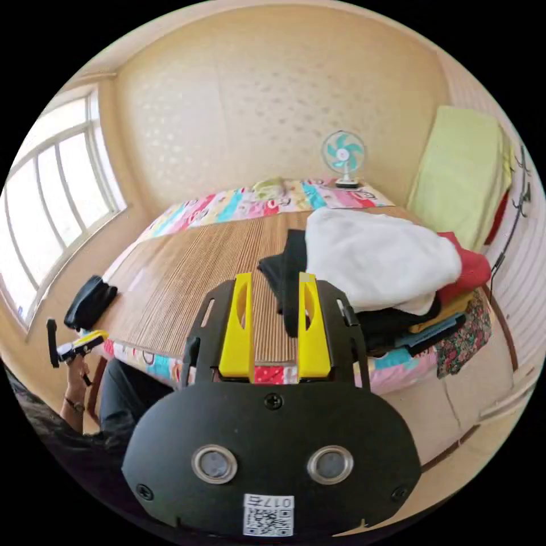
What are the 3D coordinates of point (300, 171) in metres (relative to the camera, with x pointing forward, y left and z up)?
(1.413, -0.276, 1.095)

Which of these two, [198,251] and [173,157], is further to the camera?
[173,157]

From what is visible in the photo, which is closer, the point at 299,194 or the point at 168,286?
the point at 168,286

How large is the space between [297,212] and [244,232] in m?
0.361

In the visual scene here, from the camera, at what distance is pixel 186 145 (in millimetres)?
1209

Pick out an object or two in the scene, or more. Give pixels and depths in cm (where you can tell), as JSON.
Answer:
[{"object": "small fan", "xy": [343, 154], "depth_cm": 103.5}, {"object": "white long sleeve", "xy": [381, 256]}]

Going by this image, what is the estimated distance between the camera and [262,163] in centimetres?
138.4

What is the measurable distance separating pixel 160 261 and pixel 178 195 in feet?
4.252

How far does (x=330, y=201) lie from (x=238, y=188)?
1.070m

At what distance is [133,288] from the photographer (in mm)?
736

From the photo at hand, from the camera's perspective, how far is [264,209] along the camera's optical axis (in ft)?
3.582

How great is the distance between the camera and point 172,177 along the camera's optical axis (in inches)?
57.85

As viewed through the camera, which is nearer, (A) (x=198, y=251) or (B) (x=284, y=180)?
(A) (x=198, y=251)

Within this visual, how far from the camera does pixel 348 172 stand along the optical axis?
1152mm

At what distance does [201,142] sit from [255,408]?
201.3 centimetres

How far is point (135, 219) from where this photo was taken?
153.3 cm

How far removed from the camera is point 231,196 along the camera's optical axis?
1441mm

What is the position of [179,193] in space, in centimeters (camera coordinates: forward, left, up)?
(162.1, 117.3, 105.3)
